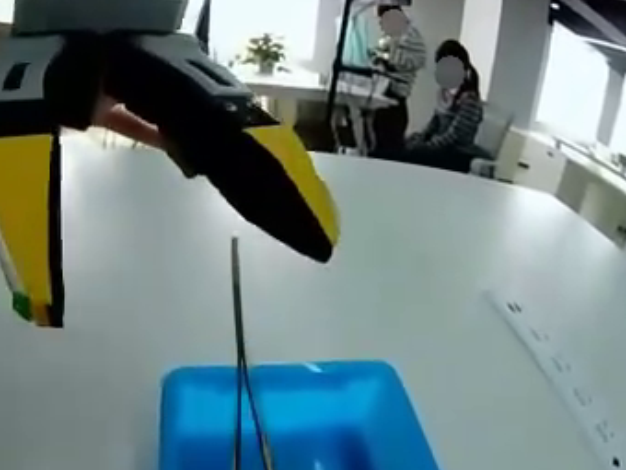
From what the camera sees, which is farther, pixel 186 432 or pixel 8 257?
pixel 186 432

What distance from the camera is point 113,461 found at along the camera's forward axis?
6.42 inches

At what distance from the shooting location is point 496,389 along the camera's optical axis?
266 millimetres

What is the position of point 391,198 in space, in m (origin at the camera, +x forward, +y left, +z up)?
(0.594, -0.121, 0.059)

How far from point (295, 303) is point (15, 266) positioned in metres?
0.27

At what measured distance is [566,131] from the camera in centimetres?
404.5

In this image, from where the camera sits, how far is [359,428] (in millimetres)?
206

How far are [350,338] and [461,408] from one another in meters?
0.10

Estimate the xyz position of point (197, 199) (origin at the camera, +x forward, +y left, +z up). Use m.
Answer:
(0.481, 0.145, 0.047)

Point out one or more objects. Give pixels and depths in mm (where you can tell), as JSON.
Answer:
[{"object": "container", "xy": [341, 435], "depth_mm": 206}, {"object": "tweezers", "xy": [240, 338]}]

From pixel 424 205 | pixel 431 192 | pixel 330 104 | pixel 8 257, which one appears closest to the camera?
pixel 8 257

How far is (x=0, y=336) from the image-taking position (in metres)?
0.22

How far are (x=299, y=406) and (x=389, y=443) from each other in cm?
5.4

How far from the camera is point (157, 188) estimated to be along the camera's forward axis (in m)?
0.50

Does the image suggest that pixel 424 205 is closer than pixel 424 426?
No

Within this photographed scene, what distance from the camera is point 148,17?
0.451 ft

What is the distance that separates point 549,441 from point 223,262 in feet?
1.06

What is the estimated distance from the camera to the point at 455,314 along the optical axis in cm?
34.8
